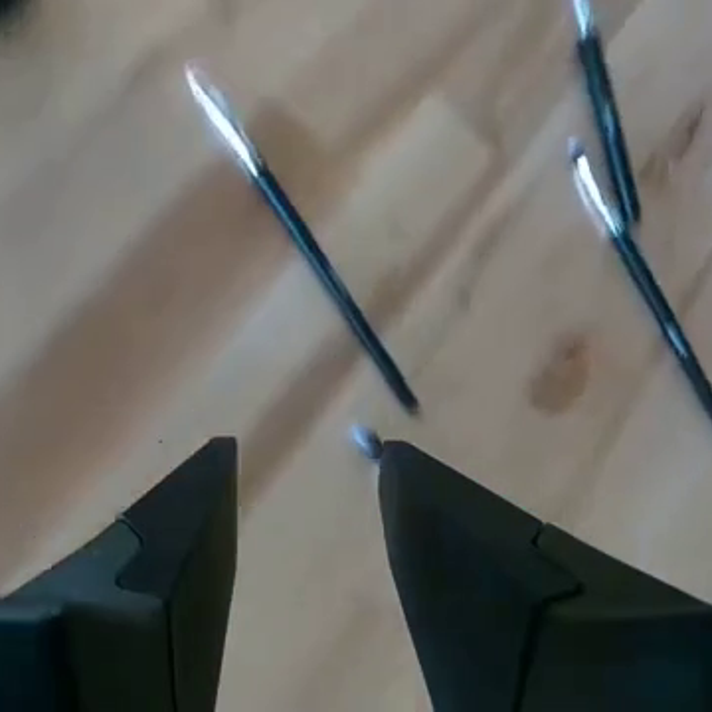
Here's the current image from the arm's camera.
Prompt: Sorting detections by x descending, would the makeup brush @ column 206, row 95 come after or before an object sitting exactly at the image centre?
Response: After

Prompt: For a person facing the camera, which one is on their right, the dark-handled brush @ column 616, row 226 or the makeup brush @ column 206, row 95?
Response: The makeup brush

